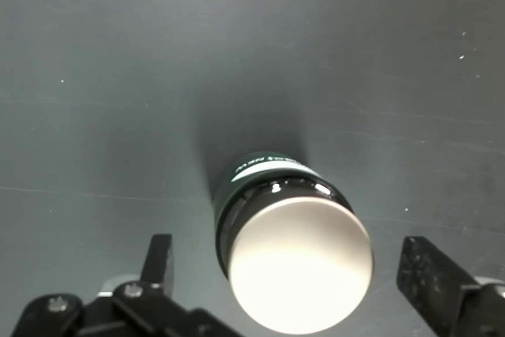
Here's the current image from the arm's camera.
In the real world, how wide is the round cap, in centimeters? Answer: 5 cm
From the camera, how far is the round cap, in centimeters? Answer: 16 cm
